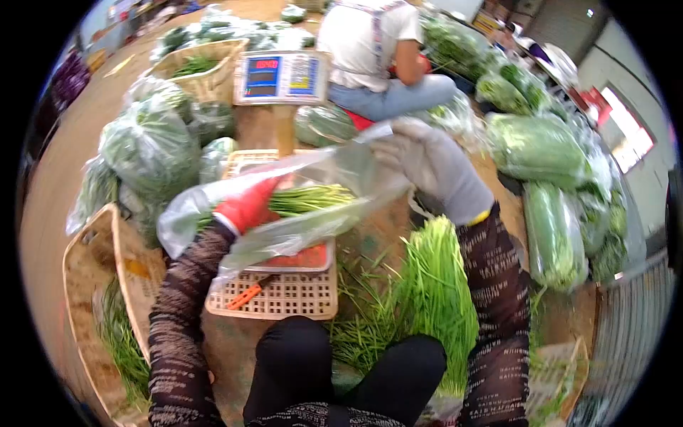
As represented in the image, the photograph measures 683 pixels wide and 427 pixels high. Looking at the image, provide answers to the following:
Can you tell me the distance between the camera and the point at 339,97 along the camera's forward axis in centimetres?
76.4

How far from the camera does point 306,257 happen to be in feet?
1.700

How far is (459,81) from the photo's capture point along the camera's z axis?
151.6cm

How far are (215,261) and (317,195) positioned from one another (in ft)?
0.985

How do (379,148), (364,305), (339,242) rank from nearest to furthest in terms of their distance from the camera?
1. (379,148)
2. (364,305)
3. (339,242)

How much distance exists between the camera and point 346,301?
0.736 m

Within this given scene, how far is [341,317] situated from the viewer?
0.709 metres

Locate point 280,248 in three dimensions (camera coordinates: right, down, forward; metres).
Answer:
(-0.115, 0.051, 0.355)

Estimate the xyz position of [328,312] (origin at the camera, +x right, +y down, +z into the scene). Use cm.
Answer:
(-5.4, 25.7, 55.9)

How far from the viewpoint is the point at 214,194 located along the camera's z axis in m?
0.282

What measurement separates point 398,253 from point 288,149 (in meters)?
0.569

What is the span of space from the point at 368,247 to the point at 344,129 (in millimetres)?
493

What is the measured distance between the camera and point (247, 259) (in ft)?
1.251

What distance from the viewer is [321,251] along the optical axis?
1.750 feet

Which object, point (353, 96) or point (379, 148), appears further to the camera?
point (353, 96)

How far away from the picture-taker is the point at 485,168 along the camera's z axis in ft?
3.210

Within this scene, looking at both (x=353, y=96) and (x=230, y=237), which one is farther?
(x=353, y=96)

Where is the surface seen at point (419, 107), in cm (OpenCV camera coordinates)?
(33.8, -52.6, 90.1)

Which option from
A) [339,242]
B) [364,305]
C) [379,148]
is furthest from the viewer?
[339,242]

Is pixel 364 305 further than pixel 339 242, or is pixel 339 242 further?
pixel 339 242

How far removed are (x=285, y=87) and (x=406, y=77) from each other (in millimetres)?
471

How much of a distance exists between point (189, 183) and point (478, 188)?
0.750m

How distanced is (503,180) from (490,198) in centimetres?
116.4
